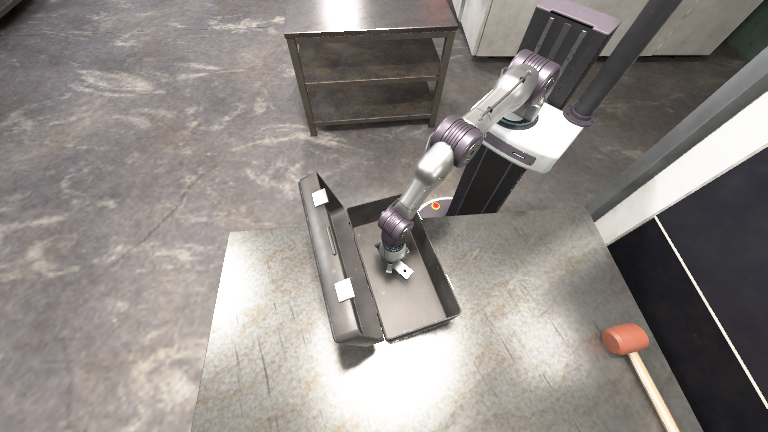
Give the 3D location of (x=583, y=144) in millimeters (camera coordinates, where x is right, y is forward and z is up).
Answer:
(1567, 2299, 562)

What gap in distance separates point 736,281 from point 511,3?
8.069 feet

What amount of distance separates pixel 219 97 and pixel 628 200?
9.311 feet

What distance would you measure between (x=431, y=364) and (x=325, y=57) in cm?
201.0

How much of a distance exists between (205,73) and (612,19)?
3006mm

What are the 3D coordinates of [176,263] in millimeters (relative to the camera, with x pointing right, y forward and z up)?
(-1223, 1726, -280)

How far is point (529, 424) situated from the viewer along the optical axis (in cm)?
73.4

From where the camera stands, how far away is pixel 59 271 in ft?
5.526

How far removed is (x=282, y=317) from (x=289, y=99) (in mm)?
2139

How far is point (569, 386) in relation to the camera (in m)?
0.778

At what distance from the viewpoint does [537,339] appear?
2.742ft

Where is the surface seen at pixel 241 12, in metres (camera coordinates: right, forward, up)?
(-1.549, 3.183, 2.212)

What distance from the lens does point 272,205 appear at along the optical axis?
6.381ft

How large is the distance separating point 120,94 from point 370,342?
3.128 metres

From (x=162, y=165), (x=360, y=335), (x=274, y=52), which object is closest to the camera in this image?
(x=360, y=335)

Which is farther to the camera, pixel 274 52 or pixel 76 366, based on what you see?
pixel 274 52

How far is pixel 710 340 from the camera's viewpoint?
79.1 cm

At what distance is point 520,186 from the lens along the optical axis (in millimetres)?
2075

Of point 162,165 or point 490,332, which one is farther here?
point 162,165

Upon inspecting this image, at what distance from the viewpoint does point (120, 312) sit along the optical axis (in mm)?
1579

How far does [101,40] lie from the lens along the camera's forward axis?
9.363ft

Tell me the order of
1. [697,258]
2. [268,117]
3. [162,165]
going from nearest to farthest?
[697,258] → [162,165] → [268,117]

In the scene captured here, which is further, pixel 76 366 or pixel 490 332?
pixel 76 366
